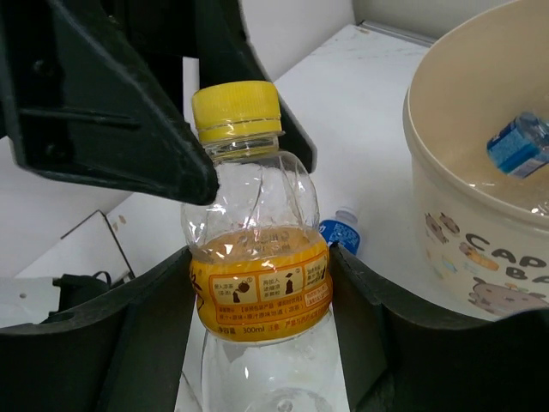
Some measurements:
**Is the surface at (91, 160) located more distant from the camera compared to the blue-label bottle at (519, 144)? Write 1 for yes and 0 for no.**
0

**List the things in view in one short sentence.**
There is a clear bottle with a yellow cap, black gripper fingers, a cream bin, and items with blue labels on a white surface.

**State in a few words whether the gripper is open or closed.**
Partly open, around an object

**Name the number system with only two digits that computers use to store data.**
Binary

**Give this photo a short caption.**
Bottle between black gripper fingers

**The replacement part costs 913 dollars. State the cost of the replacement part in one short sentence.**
The replacement part costs 913 dollars.

